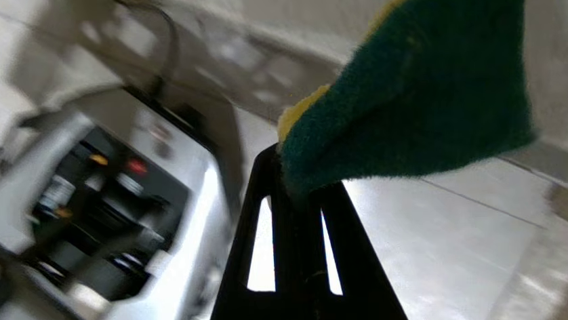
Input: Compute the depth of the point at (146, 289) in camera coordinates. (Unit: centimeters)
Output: About 87.4 cm.
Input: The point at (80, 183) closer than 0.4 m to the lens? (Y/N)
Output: N.
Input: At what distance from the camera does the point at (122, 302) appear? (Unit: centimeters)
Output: About 86.2 cm.
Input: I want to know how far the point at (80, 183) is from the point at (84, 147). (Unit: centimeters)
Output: About 7.6 cm.
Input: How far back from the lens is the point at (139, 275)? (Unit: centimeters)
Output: About 88.1 cm.
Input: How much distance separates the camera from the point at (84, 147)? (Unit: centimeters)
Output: About 89.6 cm.
